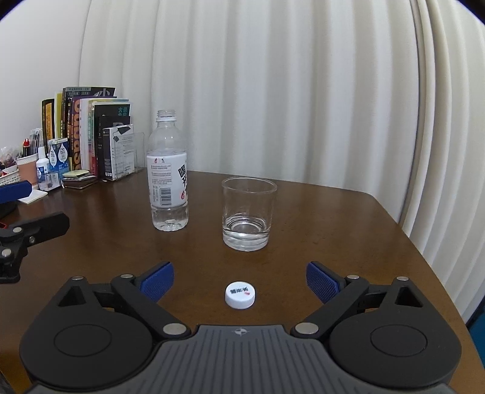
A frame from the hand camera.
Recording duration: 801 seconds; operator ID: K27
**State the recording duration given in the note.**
801 seconds

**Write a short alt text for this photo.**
A black gripper with blue parts reaches over a brown table holding a bottle, an empty tumbler and a small white disc.

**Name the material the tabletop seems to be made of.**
Dark brown wood or wood laminate

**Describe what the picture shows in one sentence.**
Seen past black and blue gripper parts, a brown table holds a clear bottle, an empty clear tumbler and a small round white object, with books on the left and pale curtains behind.

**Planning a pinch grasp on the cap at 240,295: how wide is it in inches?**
~1.2 inches

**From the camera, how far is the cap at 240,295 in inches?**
~8.2 inches

